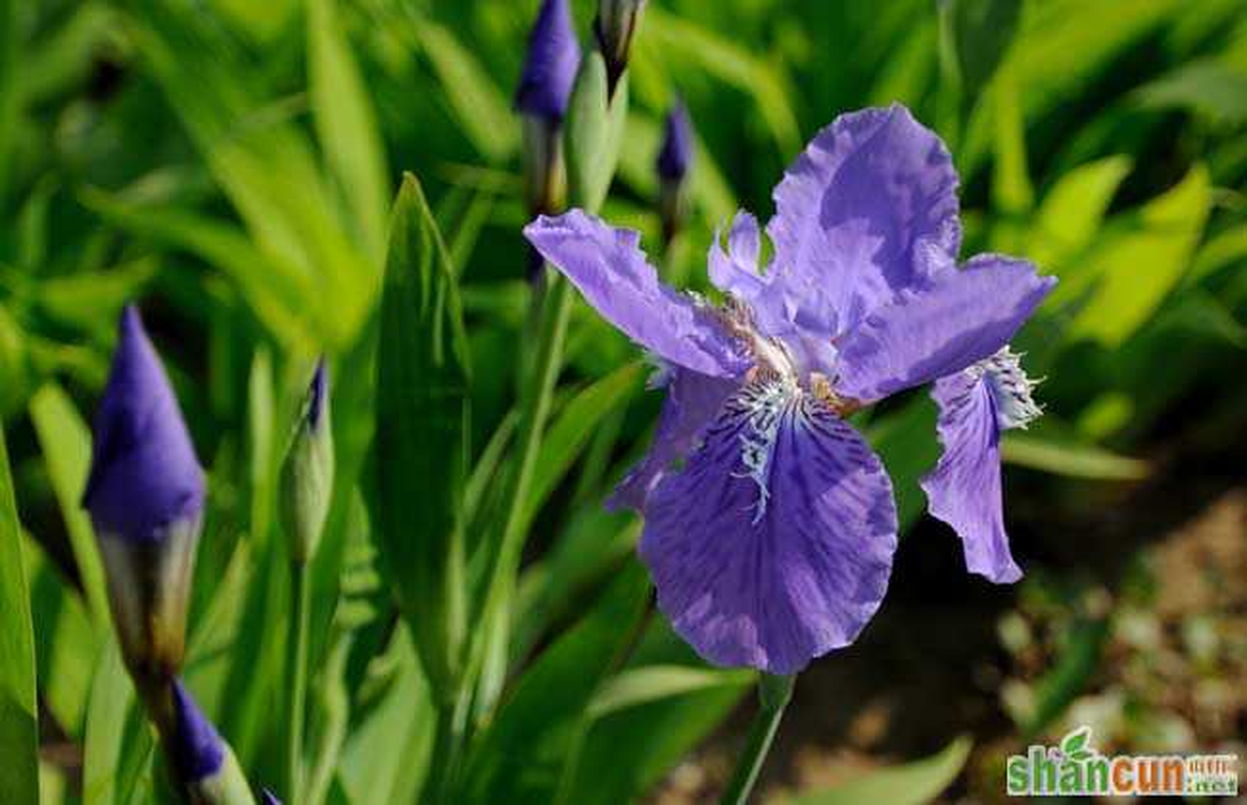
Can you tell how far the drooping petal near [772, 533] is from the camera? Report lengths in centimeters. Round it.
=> 41 cm.
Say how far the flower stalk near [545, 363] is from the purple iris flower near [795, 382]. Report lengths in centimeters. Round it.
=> 7 cm.
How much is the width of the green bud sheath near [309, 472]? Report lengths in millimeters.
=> 9 mm.
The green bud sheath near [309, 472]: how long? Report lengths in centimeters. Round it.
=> 4 cm.
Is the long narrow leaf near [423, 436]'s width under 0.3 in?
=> No.
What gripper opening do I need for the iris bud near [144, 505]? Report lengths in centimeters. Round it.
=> 2 cm.
